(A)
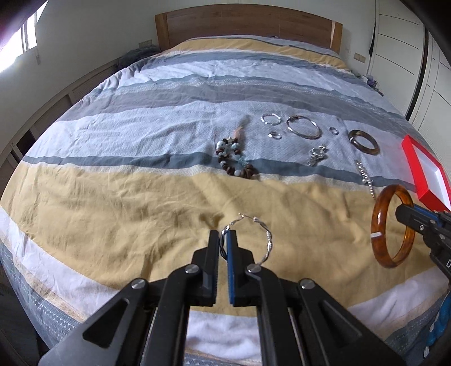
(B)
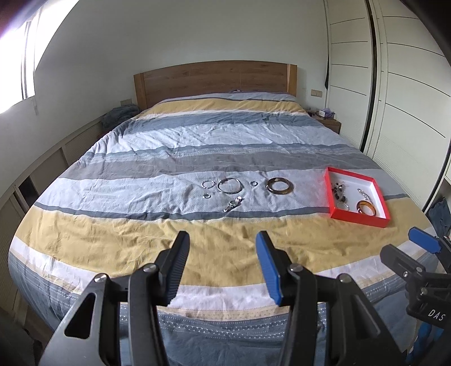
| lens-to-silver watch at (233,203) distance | 45.4 centimetres |
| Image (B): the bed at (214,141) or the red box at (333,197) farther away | the bed |
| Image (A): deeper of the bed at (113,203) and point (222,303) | the bed at (113,203) |
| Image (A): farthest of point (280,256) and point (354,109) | point (354,109) |
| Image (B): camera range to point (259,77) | 159.3 centimetres |
